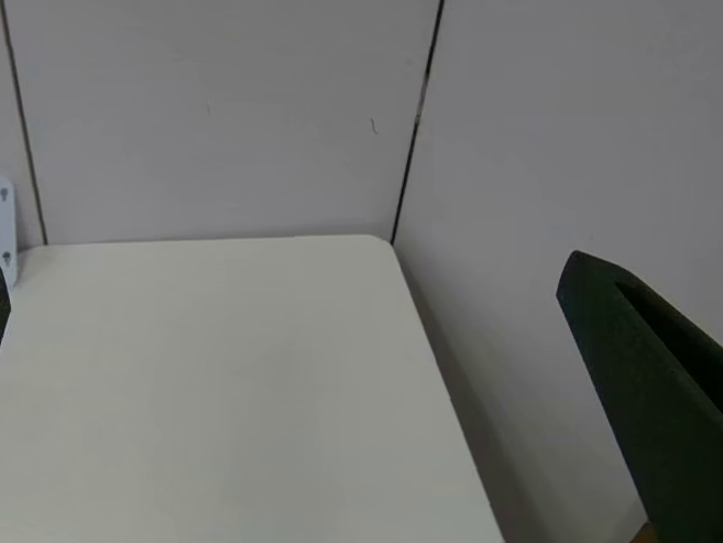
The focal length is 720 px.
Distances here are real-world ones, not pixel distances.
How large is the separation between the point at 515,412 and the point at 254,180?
0.354 metres

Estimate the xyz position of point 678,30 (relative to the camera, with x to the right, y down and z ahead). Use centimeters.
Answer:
(18.9, -14.7, 48.8)

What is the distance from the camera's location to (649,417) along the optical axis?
0.109m

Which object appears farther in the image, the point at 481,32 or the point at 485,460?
the point at 485,460

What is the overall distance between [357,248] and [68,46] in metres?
0.376

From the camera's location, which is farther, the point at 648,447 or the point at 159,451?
the point at 159,451

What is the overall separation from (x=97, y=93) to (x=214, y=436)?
1.146 feet

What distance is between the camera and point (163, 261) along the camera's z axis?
0.775m

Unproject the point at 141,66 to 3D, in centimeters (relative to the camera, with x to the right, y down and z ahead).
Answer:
(-21.0, -19.6, 66.8)

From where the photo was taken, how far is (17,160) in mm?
696

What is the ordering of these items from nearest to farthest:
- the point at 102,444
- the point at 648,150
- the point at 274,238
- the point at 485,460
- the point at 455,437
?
the point at 648,150
the point at 102,444
the point at 455,437
the point at 485,460
the point at 274,238

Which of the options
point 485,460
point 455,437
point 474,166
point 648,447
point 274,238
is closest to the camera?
point 648,447

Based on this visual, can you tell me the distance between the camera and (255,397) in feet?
2.105

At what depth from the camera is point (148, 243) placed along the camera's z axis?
2.616 ft

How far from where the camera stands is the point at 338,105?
0.744 metres

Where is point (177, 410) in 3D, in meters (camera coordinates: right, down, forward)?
(-0.163, 0.123, 0.615)

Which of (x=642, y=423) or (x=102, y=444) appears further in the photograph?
(x=102, y=444)

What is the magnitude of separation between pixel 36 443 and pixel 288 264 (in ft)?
1.113

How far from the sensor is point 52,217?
2.453 ft

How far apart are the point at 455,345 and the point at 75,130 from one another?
45.4cm

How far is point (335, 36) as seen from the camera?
69.8 cm

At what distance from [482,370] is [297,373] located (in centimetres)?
19.5

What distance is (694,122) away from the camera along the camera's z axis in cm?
48.9
